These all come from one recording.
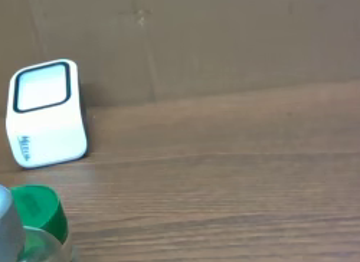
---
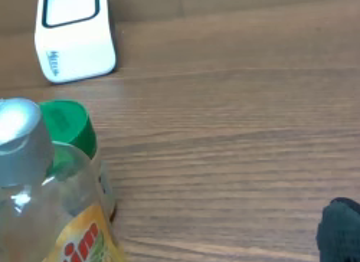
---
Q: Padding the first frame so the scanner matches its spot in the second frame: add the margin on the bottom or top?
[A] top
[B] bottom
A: [B] bottom
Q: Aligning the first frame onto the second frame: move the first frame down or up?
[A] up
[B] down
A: [A] up
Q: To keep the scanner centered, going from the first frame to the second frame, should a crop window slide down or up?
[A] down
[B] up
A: [B] up
